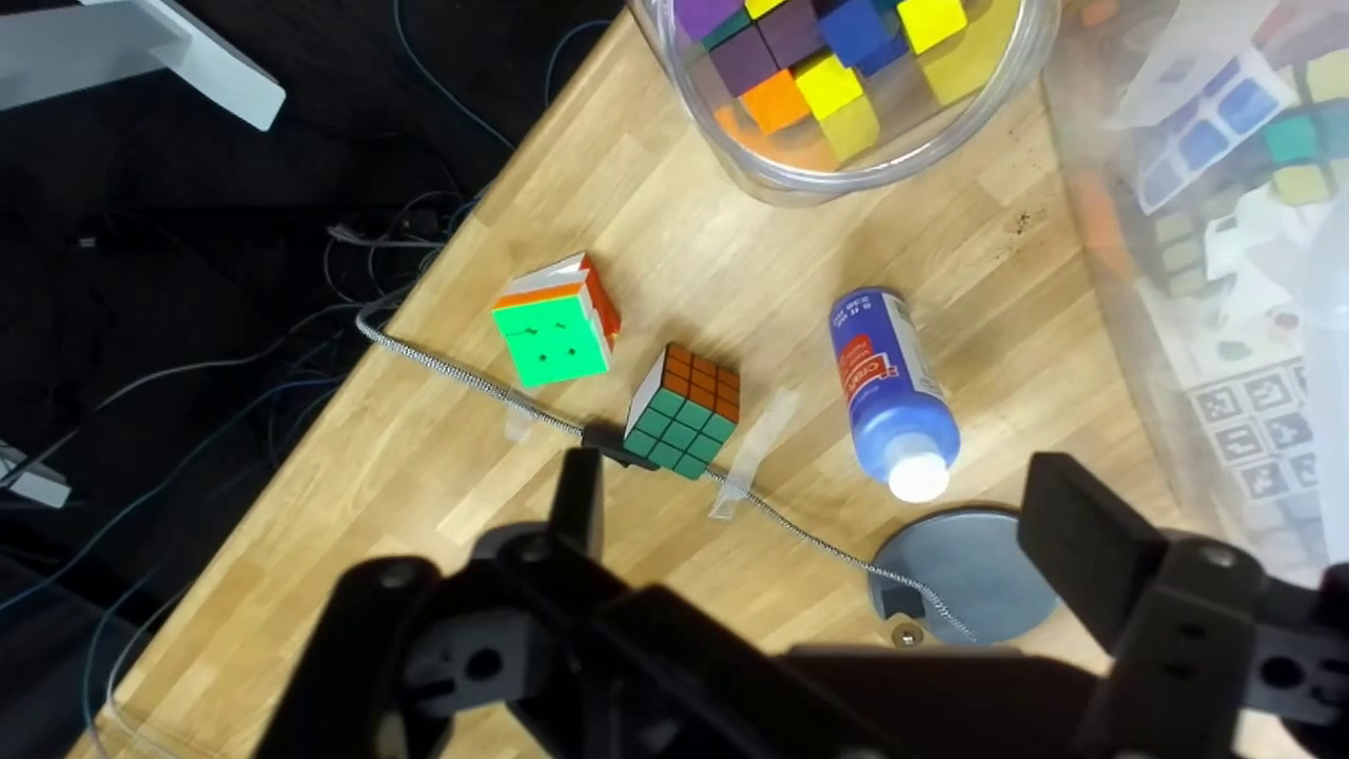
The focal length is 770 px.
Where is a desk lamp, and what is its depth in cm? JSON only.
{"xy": [985, 564], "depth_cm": 57.6}
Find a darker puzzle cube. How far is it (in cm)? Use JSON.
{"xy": [685, 411], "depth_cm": 47.5}
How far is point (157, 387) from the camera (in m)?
1.437
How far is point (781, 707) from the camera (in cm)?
7.6
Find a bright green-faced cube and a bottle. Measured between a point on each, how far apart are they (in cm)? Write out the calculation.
Bright green-faced cube: at (553, 337), depth ≈ 45.9 cm
Bottle: at (891, 391), depth ≈ 38.0 cm
Difference in the image plane ≈ 18.1 cm
Depth difference = 45.9 - 38.0 = 7.9 cm
Distance = √(difference in the image plane² + depth difference²) = √(18.1² + 7.9²) = 19.7 cm
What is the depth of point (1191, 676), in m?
0.084
